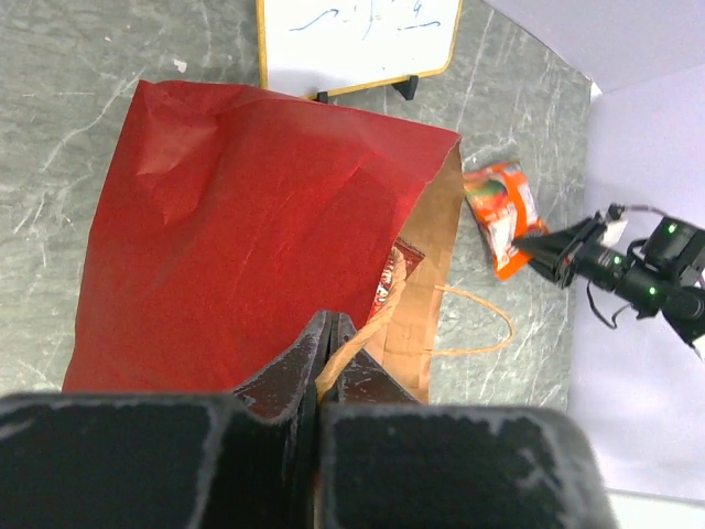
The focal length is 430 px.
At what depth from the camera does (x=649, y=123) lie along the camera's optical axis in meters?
0.827

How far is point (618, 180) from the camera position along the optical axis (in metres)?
0.860

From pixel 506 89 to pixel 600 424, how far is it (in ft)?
2.172

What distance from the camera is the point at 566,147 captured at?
2.709 ft

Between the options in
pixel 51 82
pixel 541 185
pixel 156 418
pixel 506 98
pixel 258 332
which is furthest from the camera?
pixel 541 185

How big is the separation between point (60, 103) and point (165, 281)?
243 mm

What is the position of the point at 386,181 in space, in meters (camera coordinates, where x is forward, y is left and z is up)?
(0.206, -0.016, 0.041)

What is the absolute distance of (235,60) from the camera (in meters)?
0.451

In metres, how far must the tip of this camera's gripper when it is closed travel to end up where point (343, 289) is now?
0.047

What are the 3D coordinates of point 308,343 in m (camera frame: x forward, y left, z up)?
(0.111, 0.011, -0.019)

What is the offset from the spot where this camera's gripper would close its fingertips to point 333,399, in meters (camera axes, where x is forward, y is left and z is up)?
(-0.069, 0.005, -0.006)

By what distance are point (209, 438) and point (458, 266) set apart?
2.110ft

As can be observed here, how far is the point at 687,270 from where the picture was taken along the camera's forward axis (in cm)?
55.0

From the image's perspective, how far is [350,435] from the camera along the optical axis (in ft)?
0.108

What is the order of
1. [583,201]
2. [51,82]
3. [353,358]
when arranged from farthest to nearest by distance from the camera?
[583,201]
[51,82]
[353,358]

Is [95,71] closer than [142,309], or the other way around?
[142,309]

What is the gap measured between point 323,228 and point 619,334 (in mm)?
832

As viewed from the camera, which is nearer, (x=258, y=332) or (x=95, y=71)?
(x=258, y=332)

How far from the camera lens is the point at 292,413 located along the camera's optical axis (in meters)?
0.068

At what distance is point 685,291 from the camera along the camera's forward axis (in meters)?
0.549

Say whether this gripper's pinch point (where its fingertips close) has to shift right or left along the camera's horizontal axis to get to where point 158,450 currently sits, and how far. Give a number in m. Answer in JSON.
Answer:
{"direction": "left", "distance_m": 0.016}

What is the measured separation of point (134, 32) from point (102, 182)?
0.144 m

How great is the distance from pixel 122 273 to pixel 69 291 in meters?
0.150

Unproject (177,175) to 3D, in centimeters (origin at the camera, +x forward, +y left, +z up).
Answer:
(27.1, 11.0, 5.8)

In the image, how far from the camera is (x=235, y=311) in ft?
0.699

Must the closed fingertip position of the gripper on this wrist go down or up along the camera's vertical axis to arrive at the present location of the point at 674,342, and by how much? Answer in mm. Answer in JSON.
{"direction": "down", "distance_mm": 113}

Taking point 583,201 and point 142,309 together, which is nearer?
point 142,309
